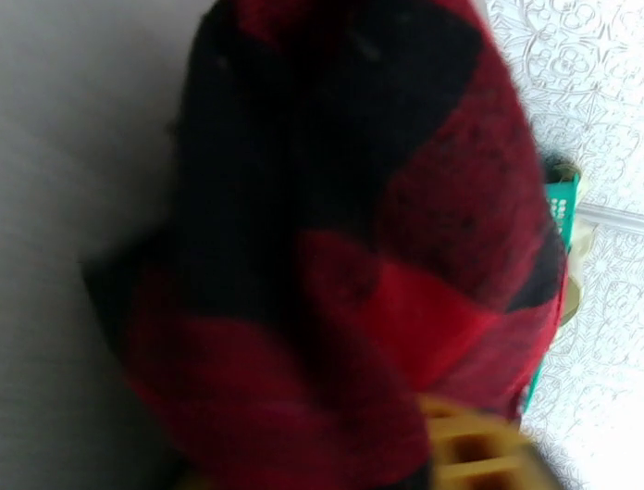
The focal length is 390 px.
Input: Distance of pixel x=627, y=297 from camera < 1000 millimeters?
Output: Yes.
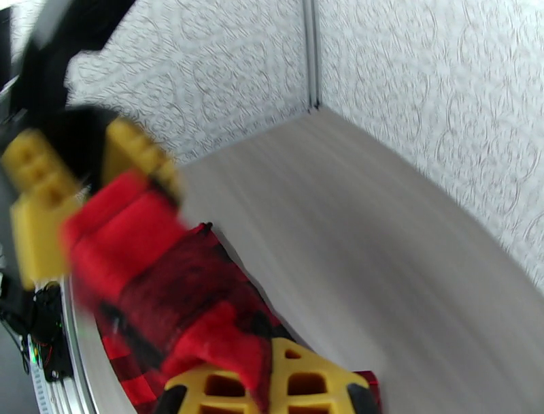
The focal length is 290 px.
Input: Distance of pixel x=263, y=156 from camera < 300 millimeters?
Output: No.
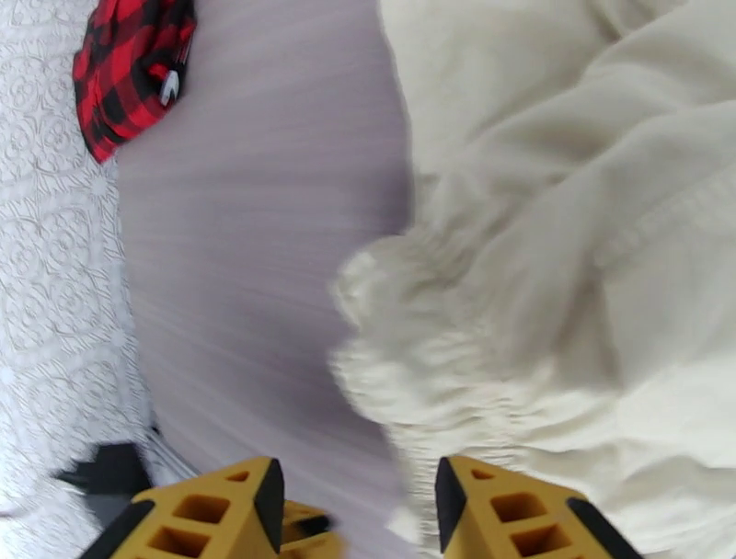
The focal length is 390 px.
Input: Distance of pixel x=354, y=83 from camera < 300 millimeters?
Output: Yes.
